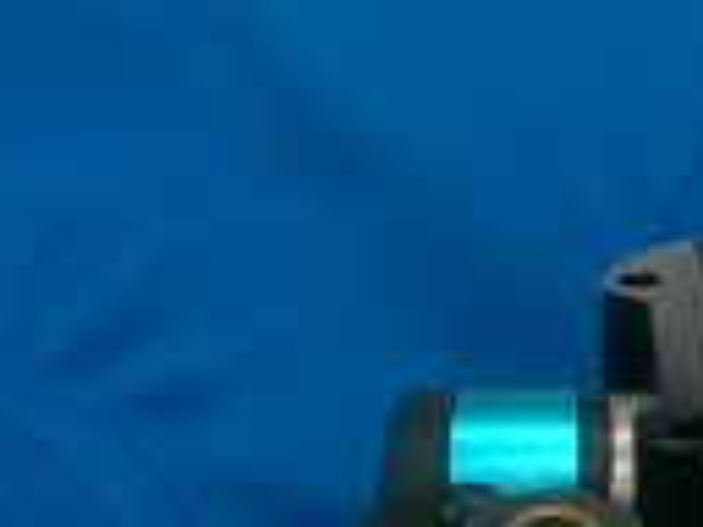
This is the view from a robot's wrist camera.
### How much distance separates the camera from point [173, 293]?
8.2 in

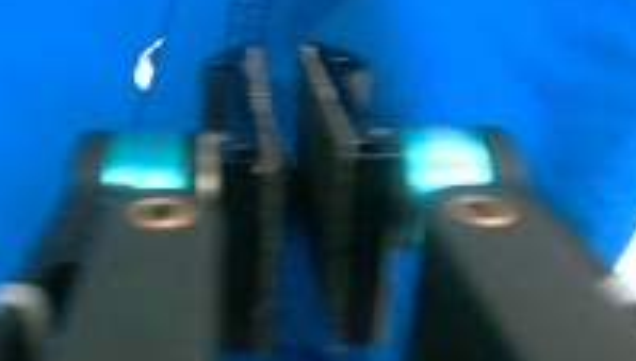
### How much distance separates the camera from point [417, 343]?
3.1 in

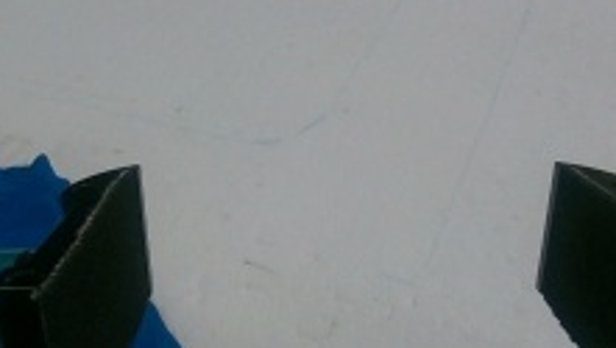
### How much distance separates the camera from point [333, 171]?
10.5 in

